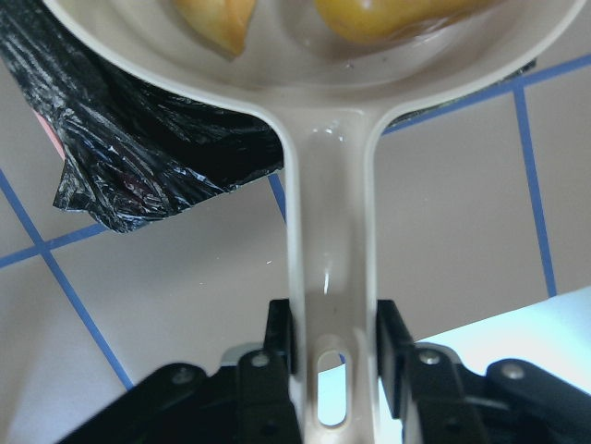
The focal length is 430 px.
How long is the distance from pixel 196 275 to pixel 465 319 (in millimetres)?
298

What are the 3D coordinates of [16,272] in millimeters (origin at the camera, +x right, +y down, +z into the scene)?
(-287, 51, 430)

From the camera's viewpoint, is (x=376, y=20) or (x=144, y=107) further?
(x=144, y=107)

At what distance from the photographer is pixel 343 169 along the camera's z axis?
0.15 metres

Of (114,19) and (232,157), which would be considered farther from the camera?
(232,157)

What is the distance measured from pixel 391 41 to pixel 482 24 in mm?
37

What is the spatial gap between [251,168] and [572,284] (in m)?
0.38

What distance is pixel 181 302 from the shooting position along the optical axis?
45.2cm

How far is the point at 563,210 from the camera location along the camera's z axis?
17.48 inches

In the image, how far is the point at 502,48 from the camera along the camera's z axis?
0.15 m

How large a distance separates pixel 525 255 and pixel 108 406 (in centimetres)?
45.9

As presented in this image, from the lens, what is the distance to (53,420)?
0.49 m

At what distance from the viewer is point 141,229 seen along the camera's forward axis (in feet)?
1.39

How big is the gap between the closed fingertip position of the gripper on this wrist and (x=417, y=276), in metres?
0.32

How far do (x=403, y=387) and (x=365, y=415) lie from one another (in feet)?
0.13

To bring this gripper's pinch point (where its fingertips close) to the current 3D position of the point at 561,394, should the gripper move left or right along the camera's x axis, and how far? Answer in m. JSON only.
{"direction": "right", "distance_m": 0.046}

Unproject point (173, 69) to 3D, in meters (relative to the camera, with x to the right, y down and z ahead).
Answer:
(-0.049, -0.057, 0.164)

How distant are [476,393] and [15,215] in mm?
445

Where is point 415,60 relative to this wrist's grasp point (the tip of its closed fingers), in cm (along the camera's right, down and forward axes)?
(3.9, -11.0, 3.4)

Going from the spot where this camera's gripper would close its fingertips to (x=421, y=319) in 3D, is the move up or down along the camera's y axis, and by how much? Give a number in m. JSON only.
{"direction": "down", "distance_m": 0.070}

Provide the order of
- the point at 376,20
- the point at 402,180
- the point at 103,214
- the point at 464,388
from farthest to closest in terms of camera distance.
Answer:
the point at 402,180 > the point at 103,214 > the point at 376,20 > the point at 464,388

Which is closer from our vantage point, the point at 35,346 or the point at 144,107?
the point at 144,107

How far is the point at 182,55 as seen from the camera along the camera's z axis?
18.5cm

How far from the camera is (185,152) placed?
0.31 m

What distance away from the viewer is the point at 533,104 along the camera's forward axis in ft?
1.33

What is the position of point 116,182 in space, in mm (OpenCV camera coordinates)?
(-132, -27, 306)

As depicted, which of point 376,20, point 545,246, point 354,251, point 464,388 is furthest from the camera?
point 545,246
